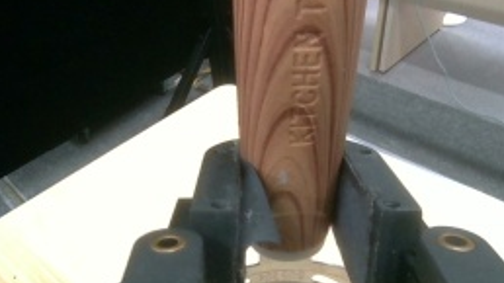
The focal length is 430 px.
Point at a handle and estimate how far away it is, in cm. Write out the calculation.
Pixel: (303, 59)
Edge pixels: (237, 81), (352, 81)
Size in the image = 352 - 237 = 115 px
Real size ≈ 2.3 cm
Depth = focal length · real size / size in the image = 430 · 2.3 / 115 = 8.6 cm
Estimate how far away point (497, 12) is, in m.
1.457
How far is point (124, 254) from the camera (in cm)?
44.5
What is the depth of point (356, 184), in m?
0.084
